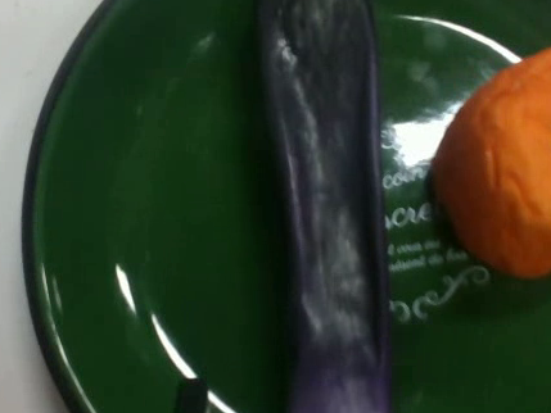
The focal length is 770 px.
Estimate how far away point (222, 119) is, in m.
0.27
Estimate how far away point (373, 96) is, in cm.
23.7
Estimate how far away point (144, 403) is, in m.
0.24
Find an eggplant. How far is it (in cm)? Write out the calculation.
Position in the image: (317, 37)
Edges: (291, 244), (386, 238)
Size in pixels = √((386 − 291)² + (244 − 238)²) = 95 px
True size ≈ 2.8 cm
Distance = focal length × true size / size in pixels = 770 × 2.8 / 95 = 22.7 cm
